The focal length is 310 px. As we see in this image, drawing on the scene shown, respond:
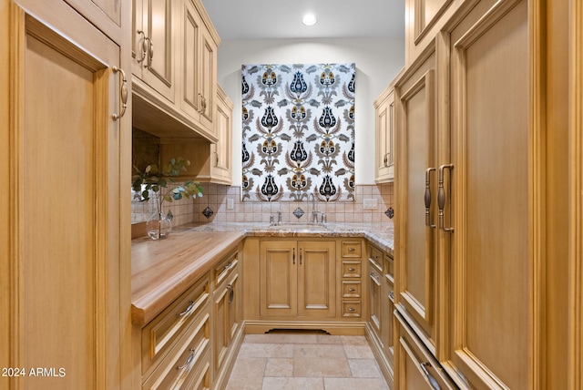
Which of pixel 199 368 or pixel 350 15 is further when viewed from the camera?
pixel 350 15

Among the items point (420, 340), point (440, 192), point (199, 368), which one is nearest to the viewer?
point (440, 192)

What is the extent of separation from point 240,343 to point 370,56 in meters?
3.15

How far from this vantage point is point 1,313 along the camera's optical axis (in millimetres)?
422

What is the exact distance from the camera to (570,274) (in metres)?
0.46

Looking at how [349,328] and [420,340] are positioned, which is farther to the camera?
[349,328]

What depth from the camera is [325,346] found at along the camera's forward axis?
251 centimetres

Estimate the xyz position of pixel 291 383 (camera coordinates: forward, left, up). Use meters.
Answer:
(2.00, 0.00, -1.22)

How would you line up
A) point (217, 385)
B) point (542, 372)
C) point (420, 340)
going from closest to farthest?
point (542, 372) < point (420, 340) < point (217, 385)

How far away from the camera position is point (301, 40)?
3396 mm

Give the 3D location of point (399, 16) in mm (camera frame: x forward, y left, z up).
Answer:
(3035, -1057, 1744)

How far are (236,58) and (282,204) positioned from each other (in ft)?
5.55

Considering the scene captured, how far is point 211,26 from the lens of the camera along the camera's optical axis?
7.00 ft

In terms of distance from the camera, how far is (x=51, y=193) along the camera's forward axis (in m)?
0.53

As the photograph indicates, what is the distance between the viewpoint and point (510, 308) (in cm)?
64

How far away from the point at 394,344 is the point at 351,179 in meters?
2.13

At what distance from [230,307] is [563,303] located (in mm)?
1987

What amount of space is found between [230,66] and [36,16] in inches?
125

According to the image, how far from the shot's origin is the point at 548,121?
0.52m

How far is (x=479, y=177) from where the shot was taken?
75 cm

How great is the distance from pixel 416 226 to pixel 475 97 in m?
0.51

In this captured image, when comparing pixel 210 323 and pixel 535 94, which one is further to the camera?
pixel 210 323

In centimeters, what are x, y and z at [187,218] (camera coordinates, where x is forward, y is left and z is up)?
(322, 108, -24)
